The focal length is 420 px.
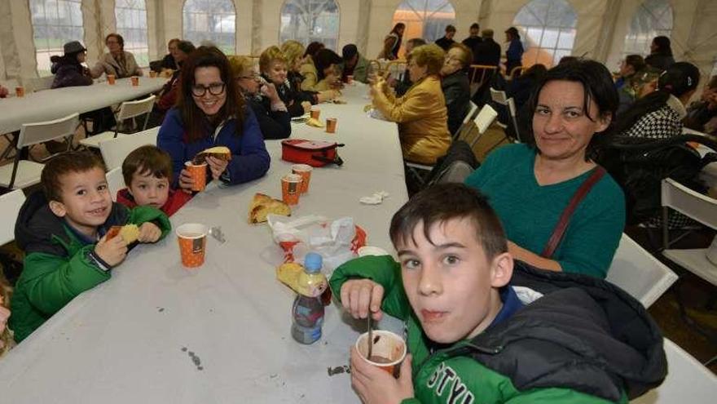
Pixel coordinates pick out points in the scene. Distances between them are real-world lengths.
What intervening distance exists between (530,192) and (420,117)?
2.47 meters

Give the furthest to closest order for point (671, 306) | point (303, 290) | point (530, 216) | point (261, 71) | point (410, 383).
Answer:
point (261, 71) → point (671, 306) → point (530, 216) → point (303, 290) → point (410, 383)

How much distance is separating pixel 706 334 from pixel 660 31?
1069 centimetres

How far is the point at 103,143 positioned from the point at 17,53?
7.35 meters

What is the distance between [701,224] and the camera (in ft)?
11.4

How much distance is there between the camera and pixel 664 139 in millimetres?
3355

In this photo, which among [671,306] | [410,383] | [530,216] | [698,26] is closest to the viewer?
[410,383]

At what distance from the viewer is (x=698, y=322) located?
3176 mm

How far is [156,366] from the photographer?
1050mm

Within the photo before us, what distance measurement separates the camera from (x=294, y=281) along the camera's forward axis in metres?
1.41

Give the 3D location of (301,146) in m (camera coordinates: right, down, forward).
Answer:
(-0.38, -0.37, 2.80)

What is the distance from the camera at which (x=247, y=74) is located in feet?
11.0

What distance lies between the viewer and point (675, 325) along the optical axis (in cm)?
310

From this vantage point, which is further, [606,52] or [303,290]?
[606,52]

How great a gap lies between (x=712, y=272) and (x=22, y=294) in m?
3.63

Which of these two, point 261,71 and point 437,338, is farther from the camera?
point 261,71

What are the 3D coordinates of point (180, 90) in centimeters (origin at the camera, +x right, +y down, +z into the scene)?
(-103, -65, 245)

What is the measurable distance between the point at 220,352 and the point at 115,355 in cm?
25

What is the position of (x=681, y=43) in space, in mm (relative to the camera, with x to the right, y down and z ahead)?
(7808, -3821, 10227)

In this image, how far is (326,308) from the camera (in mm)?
1374

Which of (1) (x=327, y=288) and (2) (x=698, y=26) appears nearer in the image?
(1) (x=327, y=288)

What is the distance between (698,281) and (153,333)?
4393 mm

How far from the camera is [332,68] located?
6141mm
